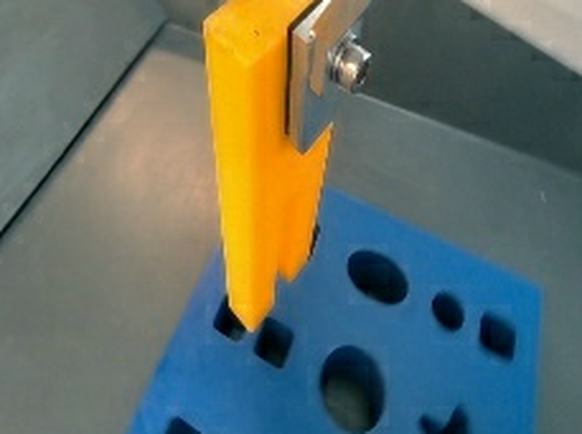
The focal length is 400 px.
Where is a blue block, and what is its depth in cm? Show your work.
Location: (392, 336)
Edge pixels: (169, 348), (537, 348)
Size in the image = 537 − 169 = 368 px
Physical size ≈ 24.9 cm
Distance = focal length × physical size ÷ size in the image = 400 × 24.9 ÷ 368 = 27.1 cm
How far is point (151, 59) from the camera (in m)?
0.499
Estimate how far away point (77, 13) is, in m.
0.458
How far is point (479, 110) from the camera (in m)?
0.406
